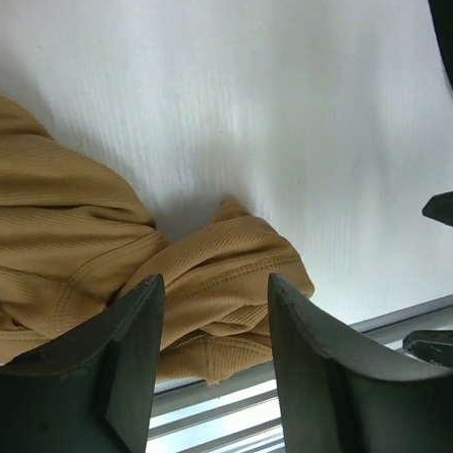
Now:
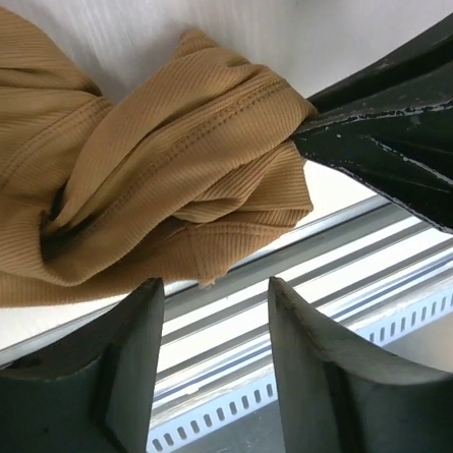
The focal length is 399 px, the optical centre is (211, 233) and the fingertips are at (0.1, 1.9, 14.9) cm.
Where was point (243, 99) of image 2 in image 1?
[265, 261]
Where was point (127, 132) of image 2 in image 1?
[177, 264]
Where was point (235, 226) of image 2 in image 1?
[241, 342]
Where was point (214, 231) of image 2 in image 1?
[225, 343]
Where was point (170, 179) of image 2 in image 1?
[200, 303]
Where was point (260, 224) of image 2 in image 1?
[259, 343]
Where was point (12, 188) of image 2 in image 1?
[83, 286]
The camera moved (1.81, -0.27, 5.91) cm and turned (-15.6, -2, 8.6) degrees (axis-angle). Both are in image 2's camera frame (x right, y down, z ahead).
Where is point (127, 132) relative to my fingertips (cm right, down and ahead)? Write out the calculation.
Match in image 1: (177, 264)
Lens distortion: small
Corrected for the turn = (177, 264) rotated by (15.6, 2, -8.6) degrees = (187, 159)
Disparity in x = 187 - 127 = 60 px
Pixels from centre = 187 - 211 = -24 px
Depth = (focal length * move right - pixels from centre * move ahead) / disparity = (399 * 1.81 - (-24) * 5.91) / 60 = (722.19 - (-141.84)) / 60 = 864.03 / 60 = 14.4 cm
Right of the camera = (x - centre x) * depth / focal length = (127 - 211) * 14.4 / 399 = -3.0 cm
Down from the camera = (y - centre y) * depth / focal length = (132 - 233) * 14.4 / 399 = -3.6 cm
From the fingertips = (right, down, depth) - fingertips = (-3.0, -3.6, 14.4) - (0.1, 1.9, 14.9) = (-3.1, -5.5, -0.5) cm
Would closing now pinch that exact spot? no
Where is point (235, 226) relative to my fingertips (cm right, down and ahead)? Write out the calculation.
Match in image 1: (241, 342)
Lens distortion: small
Corrected for the turn = (241, 342) rotated by (15.6, 2, -8.6) degrees = (261, 225)
Disparity in x = 261 - 235 = 26 px
Pixels from centre = 261 - 211 = 50 px
Depth = (focal length * move right - pixels from centre * move ahead) / disparity = (399 * 1.81 - 50 * 5.91) / 26 = (722.19 - 295.5) / 26 = 426.69 / 26 = 16.4 cm
Right of the camera = (x - centre x) * depth / focal length = (235 - 211) * 16.4 / 399 = 1.0 cm
Down from the camera = (y - centre y) * depth / focal length = (226 - 233) * 16.4 / 399 = -0.3 cm
From the fingertips = (right, down, depth) - fingertips = (1.0, -0.3, 16.4) - (0.1, 1.9, 14.9) = (0.9, -2.2, 1.5) cm
Would closing now pinch that exact spot? no
